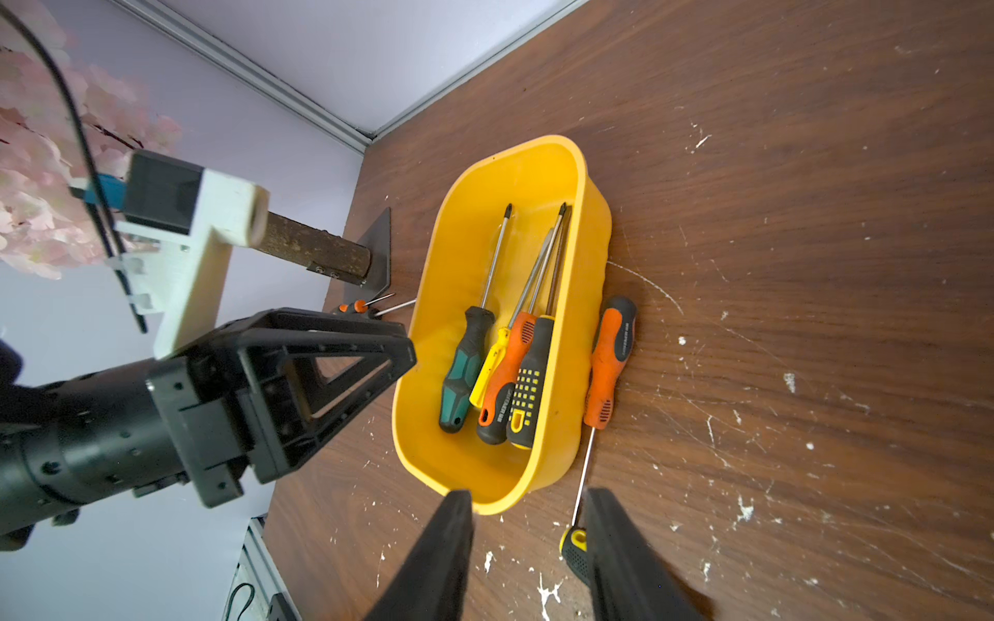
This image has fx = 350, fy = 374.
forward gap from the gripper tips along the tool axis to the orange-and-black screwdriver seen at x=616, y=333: 14.0 cm.
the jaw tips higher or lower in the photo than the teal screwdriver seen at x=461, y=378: Lower.
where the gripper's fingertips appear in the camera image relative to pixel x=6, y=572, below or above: Above.
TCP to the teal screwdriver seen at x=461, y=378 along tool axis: 19.2 cm.
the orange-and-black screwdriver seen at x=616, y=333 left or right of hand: Right.
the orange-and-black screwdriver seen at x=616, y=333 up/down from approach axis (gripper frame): 2.7 cm down.
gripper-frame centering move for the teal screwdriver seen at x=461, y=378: 4.8 cm left, 10.1 cm down.
